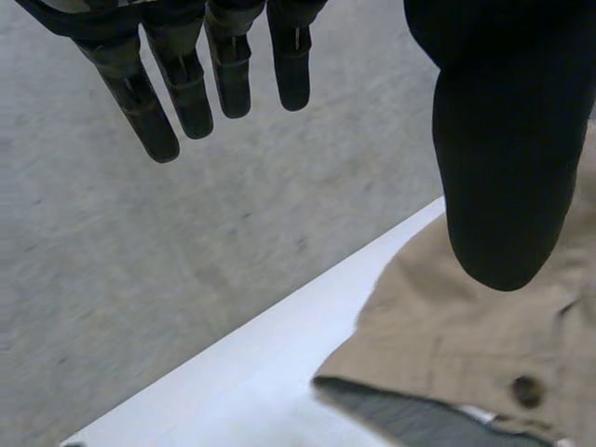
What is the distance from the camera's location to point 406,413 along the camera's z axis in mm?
278

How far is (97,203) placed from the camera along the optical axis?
54.5cm

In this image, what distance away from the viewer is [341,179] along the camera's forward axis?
2.478 feet

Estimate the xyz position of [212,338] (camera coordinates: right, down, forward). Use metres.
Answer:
(-0.145, 0.189, 0.615)

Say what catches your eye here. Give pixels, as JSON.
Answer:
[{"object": "tan shorts", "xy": [465, 345]}]

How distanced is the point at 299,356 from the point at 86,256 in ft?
1.14

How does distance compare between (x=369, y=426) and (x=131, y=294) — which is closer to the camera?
(x=369, y=426)

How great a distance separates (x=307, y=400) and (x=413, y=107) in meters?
0.73

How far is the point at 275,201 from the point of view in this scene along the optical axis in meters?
0.68

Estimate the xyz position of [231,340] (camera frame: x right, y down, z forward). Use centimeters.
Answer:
(-10.9, 18.4, 58.9)

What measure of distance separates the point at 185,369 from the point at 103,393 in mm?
120

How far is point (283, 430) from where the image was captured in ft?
1.06

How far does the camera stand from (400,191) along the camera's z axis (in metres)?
0.83

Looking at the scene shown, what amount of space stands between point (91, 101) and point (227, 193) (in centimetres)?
24.8

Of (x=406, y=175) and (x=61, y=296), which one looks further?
(x=406, y=175)

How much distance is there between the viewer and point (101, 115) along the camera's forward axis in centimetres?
55.4

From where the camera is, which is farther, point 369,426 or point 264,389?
point 264,389

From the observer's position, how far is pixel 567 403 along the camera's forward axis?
0.23 metres
